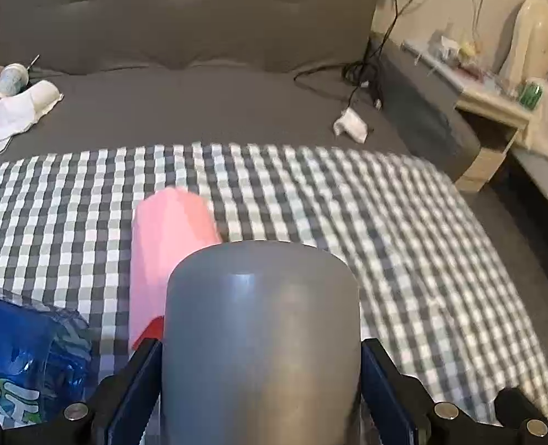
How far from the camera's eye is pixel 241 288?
0.294ft

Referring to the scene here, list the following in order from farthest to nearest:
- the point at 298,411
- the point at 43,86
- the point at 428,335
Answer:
the point at 43,86
the point at 428,335
the point at 298,411

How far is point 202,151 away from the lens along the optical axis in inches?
12.75

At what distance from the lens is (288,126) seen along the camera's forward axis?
76.9 centimetres

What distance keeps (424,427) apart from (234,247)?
0.07 m

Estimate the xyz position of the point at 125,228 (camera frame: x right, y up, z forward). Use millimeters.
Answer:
(-115, -3, 247)

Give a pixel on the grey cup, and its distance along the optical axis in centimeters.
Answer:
[259,403], 7.8 centimeters

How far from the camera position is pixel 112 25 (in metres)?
0.76

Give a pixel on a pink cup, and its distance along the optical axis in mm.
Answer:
[168, 254], 172 mm

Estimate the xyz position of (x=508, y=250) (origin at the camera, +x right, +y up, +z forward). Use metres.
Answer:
(0.952, -0.088, 1.141)

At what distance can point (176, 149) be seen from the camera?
0.32 meters

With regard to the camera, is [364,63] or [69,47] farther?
[364,63]

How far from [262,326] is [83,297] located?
0.568 feet

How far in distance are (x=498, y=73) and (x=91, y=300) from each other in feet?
5.80

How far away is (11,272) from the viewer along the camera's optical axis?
19.8 cm

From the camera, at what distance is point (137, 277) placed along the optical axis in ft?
0.56

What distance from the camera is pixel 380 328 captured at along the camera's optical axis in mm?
227

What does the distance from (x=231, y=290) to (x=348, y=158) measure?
0.977 ft

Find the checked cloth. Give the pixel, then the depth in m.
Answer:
(384,232), 0.289 m

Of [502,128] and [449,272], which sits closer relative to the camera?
[449,272]
